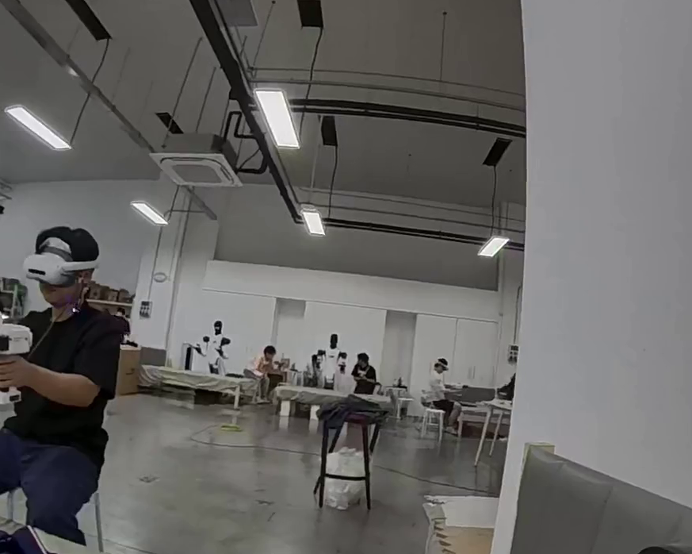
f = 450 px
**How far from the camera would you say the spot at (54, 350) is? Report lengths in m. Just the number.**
1.24

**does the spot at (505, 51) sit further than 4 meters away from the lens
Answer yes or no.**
yes

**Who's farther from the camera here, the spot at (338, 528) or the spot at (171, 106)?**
spot at (171, 106)

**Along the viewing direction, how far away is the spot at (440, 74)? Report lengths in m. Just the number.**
6.27

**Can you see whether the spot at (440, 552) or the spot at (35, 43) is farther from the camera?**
spot at (35, 43)

